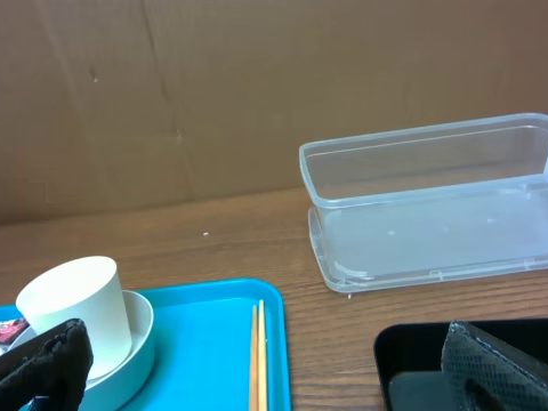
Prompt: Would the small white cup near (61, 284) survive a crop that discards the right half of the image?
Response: yes

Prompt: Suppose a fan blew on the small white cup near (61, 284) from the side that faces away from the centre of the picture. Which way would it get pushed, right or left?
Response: right

